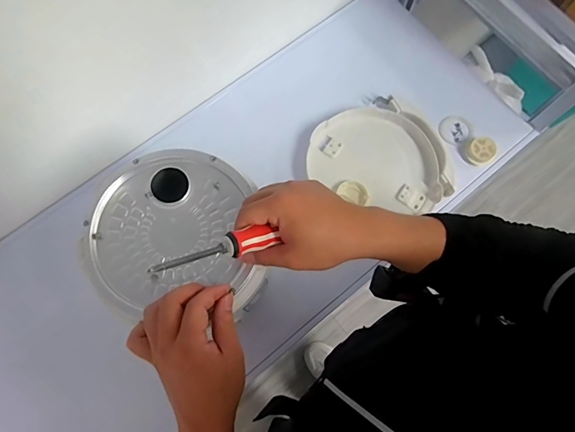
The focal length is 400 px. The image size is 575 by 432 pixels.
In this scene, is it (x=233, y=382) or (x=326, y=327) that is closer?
(x=233, y=382)

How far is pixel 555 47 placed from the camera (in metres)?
0.640

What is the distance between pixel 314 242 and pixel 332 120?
1.201ft

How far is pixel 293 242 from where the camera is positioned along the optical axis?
36.8 centimetres

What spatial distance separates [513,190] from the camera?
6.364ft

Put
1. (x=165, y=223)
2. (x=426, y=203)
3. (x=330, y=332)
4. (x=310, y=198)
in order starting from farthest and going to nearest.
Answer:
1. (x=330, y=332)
2. (x=426, y=203)
3. (x=165, y=223)
4. (x=310, y=198)

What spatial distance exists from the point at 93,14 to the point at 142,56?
0.095 meters

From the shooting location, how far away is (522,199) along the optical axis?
6.363 ft

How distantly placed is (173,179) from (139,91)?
383 millimetres

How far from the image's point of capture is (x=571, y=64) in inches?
24.70

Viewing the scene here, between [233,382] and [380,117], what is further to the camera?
[380,117]

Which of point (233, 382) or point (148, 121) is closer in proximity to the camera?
point (233, 382)

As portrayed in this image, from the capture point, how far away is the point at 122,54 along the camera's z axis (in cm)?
72.7

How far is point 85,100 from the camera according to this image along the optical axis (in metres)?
0.729

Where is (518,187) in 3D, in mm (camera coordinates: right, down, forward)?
(1109, -136, 1922)

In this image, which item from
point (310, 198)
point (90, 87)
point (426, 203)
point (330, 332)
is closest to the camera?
point (310, 198)

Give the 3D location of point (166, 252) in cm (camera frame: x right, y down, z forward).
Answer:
(-12.8, 3.9, 43.0)

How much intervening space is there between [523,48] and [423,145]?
0.216 meters

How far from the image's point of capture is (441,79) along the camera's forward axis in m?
0.753

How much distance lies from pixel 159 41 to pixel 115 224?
438 millimetres

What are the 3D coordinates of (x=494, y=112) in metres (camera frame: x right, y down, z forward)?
(0.365, -0.182, 0.713)

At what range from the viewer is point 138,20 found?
2.312ft

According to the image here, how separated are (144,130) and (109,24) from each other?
0.598ft
